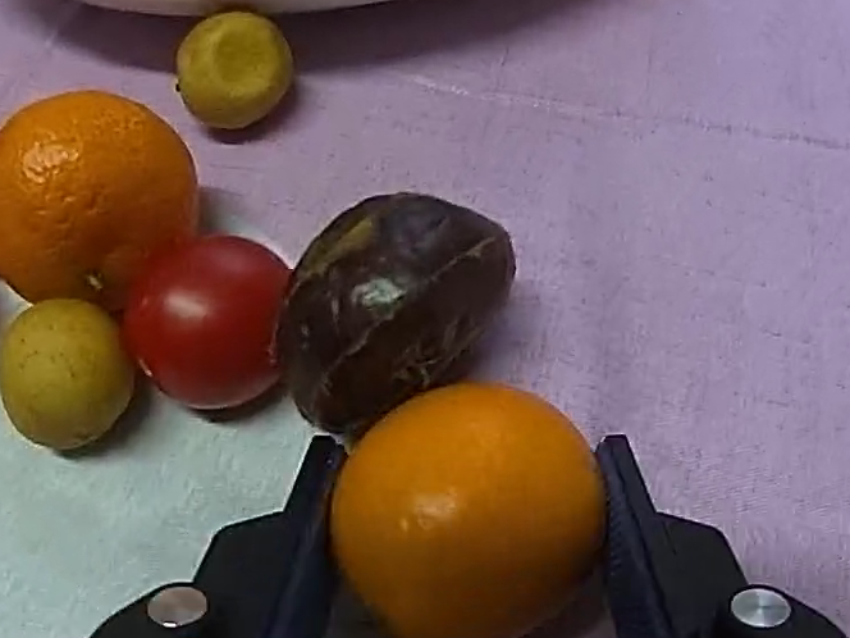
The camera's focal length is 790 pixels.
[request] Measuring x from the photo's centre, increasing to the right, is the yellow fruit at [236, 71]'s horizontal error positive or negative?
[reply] negative
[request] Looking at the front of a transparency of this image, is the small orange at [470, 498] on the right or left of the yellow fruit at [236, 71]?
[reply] right
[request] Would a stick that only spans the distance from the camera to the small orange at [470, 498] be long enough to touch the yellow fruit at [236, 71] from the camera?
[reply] no
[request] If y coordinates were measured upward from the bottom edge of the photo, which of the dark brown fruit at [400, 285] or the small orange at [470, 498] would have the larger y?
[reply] the dark brown fruit
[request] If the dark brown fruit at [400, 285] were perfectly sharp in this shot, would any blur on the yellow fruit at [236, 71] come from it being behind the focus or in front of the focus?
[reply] behind the focus
